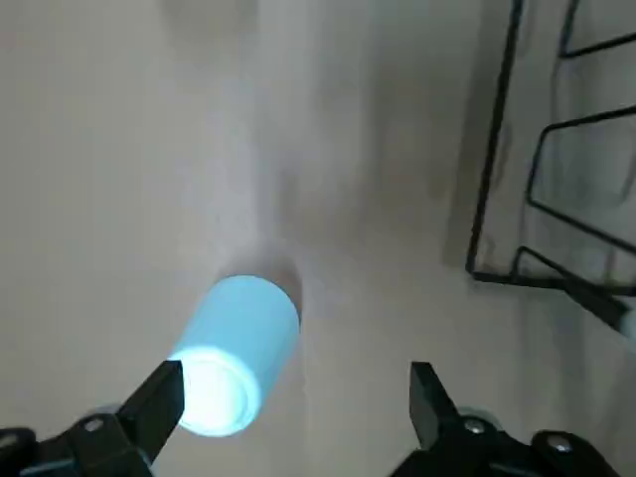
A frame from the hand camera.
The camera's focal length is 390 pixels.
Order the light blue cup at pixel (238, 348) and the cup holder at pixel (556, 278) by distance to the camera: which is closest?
the light blue cup

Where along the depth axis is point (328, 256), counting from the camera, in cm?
approximately 25.3 cm

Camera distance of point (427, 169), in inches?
approximately 9.2 in

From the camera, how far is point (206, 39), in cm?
approximately 22.6 cm

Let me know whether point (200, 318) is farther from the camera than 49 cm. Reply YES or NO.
NO

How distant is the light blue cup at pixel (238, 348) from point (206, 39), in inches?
approximately 7.1 in

